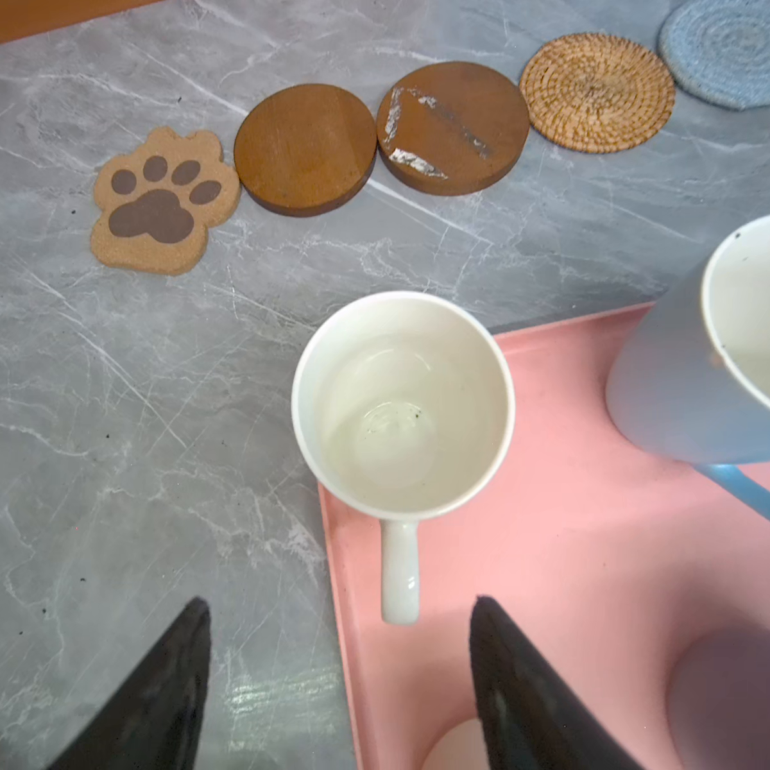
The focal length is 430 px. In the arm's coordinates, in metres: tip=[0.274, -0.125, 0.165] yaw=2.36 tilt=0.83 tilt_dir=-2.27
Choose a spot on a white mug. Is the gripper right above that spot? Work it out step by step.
White mug: pixel (400, 406)
Spot straight below the gripper: (362, 582)
Offset right in the image: about 0.024 m
Offset up in the image: about 0.089 m
Image right, in the arm's axes = (cos(yaw), sin(yaw)) = (cos(2.36), sin(2.36)) = (-0.710, 0.704)
Image up, in the arm's axes = (-sin(yaw), cos(yaw)) = (-0.704, -0.710)
Move = offset right * image right + offset up * image up = 0.024 * (-0.710, 0.704) + 0.089 * (-0.704, -0.710) = (-0.080, -0.046) m
New position = tip + move = (0.274, -0.125) + (-0.080, -0.046) = (0.194, -0.171) m
Distance to move = sqrt((-0.080)^2 + (-0.046)^2) = 0.092 m
Lined up (within 0.02 m)? 0.092 >= 0.02, so no
